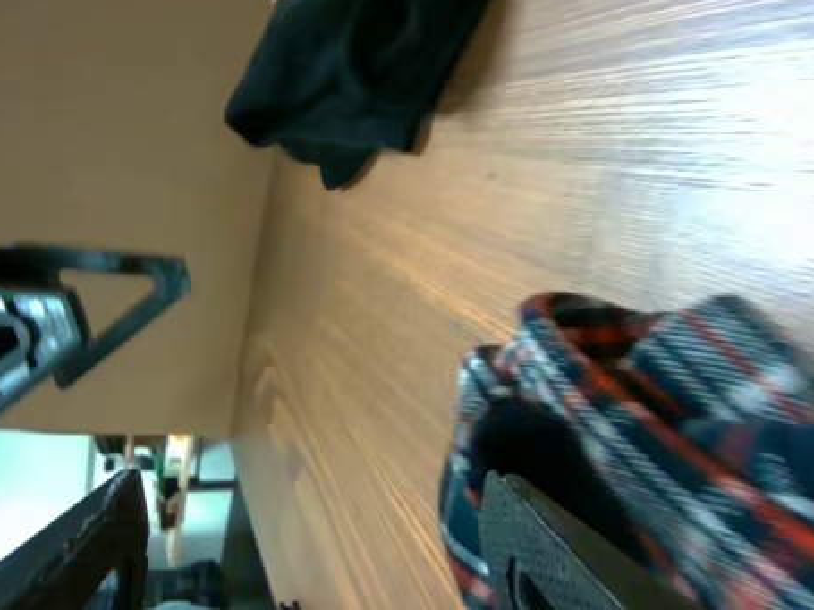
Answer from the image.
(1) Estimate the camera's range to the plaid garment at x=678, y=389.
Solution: 13.2 centimetres
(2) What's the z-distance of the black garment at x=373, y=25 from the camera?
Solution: 36.4 centimetres
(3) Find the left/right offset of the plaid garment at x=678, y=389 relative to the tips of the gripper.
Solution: 8.0 centimetres right
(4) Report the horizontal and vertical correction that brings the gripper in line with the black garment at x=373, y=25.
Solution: 2.6 centimetres right; 6.9 centimetres up
